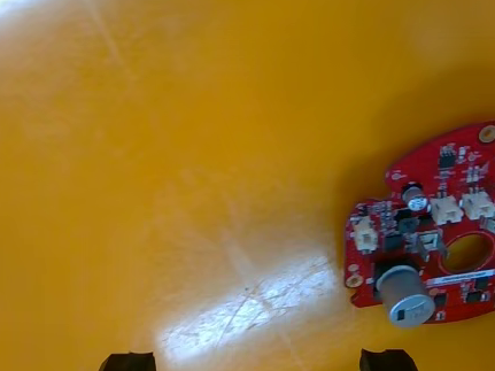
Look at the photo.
Q: need width of the metal can component at x=403, y=293
In centimeters, please.
A: 1.5 cm
Q: Estimate depth: the metal can component at x=403, y=293. In centimeters, please.
A: 15.1 cm
Q: How far off is the red circuit board at x=490, y=157 from the metal can component at x=403, y=293? In centimeters, please.
A: 5.3 cm
